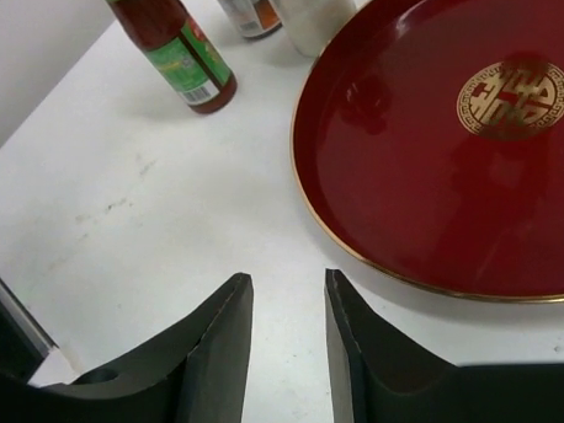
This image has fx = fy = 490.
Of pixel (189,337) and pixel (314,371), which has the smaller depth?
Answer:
pixel (189,337)
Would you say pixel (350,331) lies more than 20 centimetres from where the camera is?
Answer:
no
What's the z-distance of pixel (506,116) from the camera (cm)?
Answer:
~30.7 centimetres
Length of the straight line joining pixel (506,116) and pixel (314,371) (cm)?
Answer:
~20.3 centimetres
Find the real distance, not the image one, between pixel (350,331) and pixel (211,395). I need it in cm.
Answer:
~2.8 centimetres
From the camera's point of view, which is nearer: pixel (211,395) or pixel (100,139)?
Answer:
pixel (211,395)
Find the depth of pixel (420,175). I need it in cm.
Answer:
~31.4 centimetres
